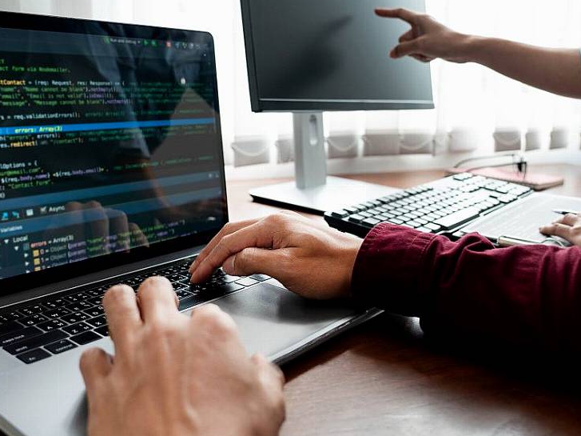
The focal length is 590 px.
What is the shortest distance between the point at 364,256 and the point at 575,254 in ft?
0.61

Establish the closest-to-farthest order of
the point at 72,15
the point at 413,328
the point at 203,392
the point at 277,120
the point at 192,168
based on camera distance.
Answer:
the point at 203,392 → the point at 413,328 → the point at 192,168 → the point at 72,15 → the point at 277,120

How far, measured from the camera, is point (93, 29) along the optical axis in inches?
26.0

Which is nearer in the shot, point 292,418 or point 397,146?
point 292,418

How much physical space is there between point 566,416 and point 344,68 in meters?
0.85

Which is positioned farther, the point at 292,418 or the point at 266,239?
the point at 266,239

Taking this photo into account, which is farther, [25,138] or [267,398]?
[25,138]

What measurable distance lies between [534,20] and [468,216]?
1045mm

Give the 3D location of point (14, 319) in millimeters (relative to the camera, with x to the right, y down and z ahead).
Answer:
(-245, 90, 526)

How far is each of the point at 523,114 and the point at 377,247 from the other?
1.35m

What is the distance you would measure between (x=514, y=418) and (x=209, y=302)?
29cm

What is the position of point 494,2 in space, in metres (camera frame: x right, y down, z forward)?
(0.56, -0.59, 1.61)

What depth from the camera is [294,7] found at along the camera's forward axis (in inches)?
40.7

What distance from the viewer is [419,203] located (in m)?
0.94

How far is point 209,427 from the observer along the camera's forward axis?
1.09ft

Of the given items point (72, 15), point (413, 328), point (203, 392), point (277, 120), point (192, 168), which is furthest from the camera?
point (277, 120)

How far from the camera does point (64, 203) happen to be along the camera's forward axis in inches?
24.8

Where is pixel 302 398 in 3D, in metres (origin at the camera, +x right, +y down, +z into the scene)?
(0.01, 0.13, 0.44)

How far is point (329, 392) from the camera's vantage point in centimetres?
44

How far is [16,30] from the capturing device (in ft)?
1.96

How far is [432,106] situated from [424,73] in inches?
3.1

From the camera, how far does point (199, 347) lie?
0.38 m

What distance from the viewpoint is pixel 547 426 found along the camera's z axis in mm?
405
